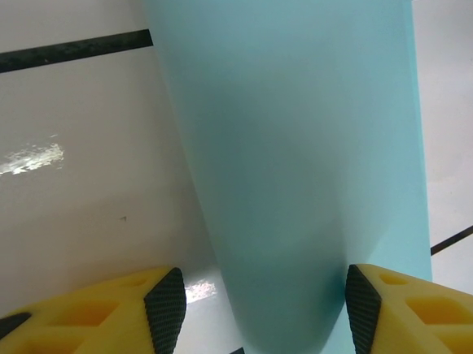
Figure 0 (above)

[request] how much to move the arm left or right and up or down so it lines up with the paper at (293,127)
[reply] The end effector points straight at the paper at (293,127) after shifting 0.9 cm to the right and 3.9 cm up.
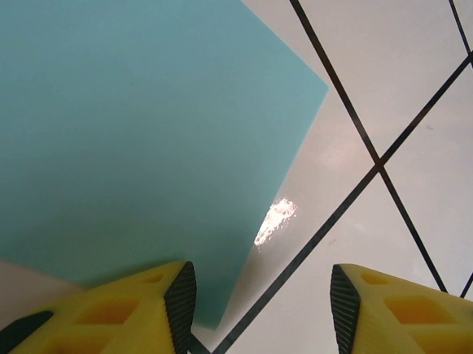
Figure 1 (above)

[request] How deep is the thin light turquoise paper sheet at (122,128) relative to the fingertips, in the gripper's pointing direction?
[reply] The gripper's remaining advance to be level with the thin light turquoise paper sheet at (122,128) is 1.3 cm.
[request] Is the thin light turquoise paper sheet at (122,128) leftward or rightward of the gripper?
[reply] In the photo, the thin light turquoise paper sheet at (122,128) is found to the left of the gripper.
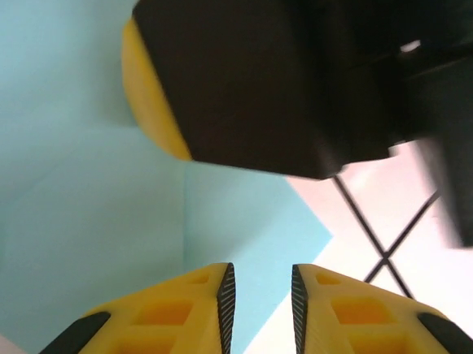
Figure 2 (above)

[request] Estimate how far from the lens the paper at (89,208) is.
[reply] The camera is separated from the paper at (89,208) by 10.1 cm.
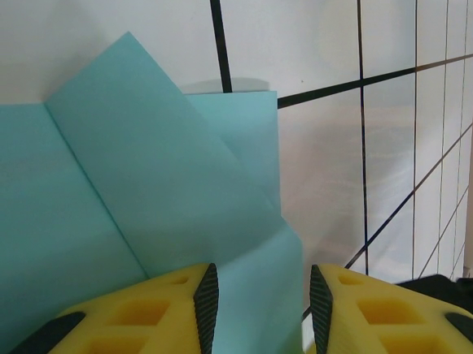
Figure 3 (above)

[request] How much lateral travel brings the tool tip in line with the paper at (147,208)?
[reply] In the left-right direction, the paper at (147,208) is displaced from the claw by 3.0 cm to the left.
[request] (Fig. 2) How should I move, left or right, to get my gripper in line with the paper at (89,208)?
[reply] Relative to the end effector, the paper at (89,208) falls on the left.
